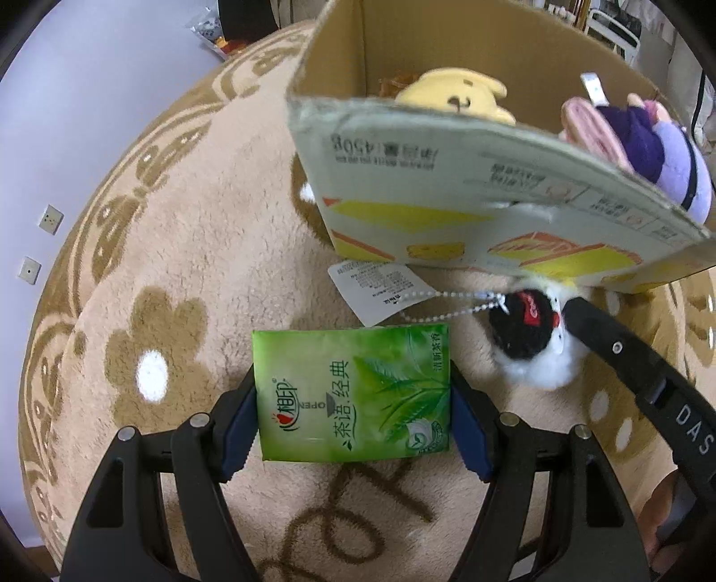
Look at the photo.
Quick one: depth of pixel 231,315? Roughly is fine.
Approximately 15cm.

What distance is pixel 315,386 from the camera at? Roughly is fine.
Approximately 9cm.

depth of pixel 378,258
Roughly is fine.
Approximately 15cm.

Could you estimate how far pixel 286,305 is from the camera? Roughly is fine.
Approximately 15cm.

